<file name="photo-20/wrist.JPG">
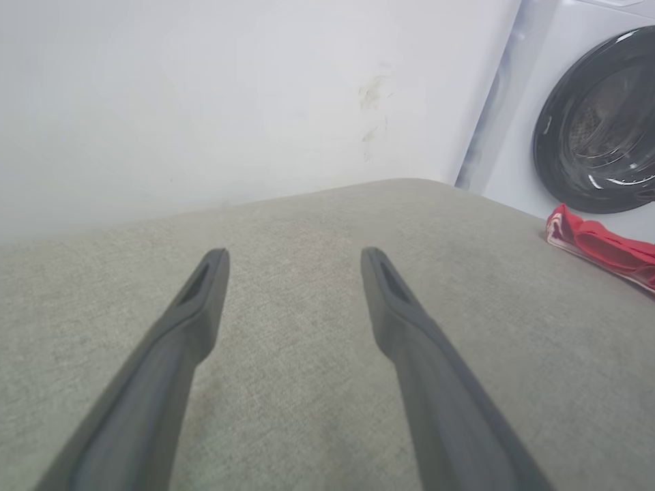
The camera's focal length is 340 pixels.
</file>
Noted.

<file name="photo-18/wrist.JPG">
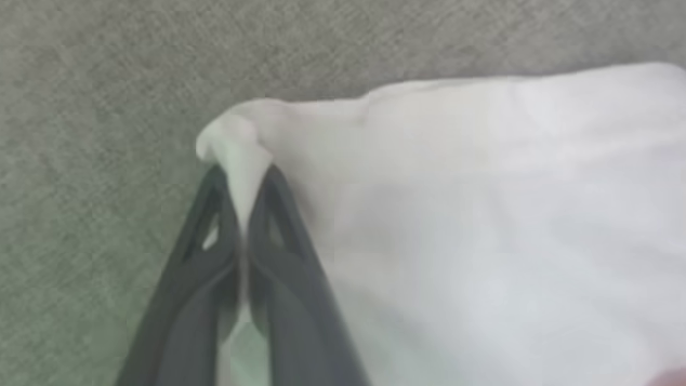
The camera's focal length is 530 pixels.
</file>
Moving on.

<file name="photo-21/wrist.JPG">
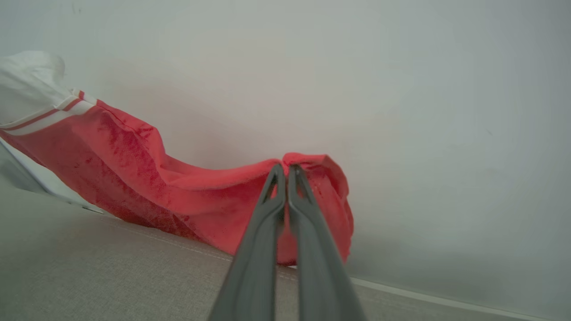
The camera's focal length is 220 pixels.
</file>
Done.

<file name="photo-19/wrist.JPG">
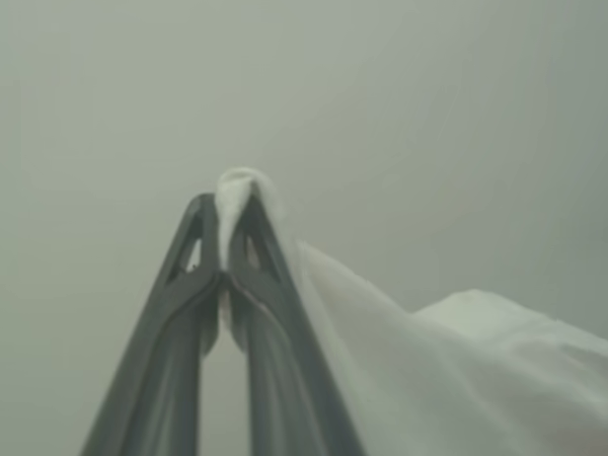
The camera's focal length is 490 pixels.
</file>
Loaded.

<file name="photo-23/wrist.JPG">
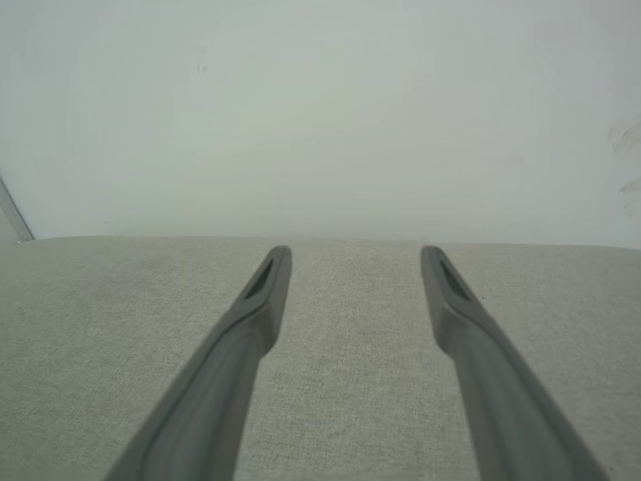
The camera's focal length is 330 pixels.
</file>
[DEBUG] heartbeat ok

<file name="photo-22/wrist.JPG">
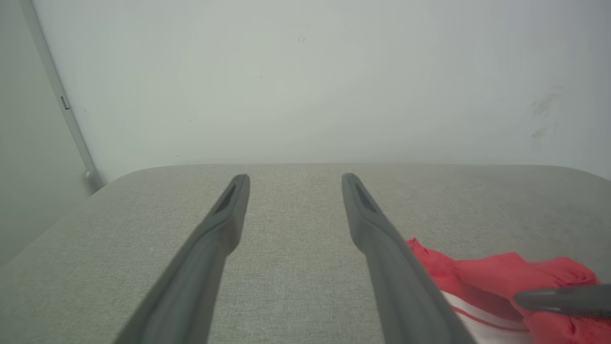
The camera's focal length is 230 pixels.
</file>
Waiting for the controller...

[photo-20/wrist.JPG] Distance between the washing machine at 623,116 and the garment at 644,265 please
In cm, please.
81.9
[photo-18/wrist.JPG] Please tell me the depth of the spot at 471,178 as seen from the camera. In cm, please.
11.3
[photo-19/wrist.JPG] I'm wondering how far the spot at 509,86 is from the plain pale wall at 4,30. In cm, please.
52.5
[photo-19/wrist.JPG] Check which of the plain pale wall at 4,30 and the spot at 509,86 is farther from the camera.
spot at 509,86
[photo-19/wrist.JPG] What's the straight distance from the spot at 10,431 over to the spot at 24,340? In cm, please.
9.0
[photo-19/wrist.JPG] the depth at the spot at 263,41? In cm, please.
44.5
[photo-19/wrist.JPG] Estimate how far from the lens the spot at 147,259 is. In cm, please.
45.4
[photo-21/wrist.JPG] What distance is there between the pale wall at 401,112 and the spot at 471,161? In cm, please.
10.5
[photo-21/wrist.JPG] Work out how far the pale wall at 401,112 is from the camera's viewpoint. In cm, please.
23.6
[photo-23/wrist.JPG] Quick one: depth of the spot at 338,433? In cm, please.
21.1
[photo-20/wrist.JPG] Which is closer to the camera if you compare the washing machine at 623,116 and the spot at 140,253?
spot at 140,253
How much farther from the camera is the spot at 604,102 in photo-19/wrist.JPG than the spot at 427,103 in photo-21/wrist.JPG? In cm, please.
34.4
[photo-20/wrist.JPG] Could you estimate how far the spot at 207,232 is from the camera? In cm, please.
28.4
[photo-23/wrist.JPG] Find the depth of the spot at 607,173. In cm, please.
49.3
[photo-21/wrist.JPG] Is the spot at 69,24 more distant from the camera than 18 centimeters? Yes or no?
yes
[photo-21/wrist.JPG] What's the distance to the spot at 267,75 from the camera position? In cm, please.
24.9
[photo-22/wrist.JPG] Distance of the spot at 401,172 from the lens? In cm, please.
46.8
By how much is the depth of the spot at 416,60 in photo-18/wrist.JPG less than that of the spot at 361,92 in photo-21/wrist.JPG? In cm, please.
12.3
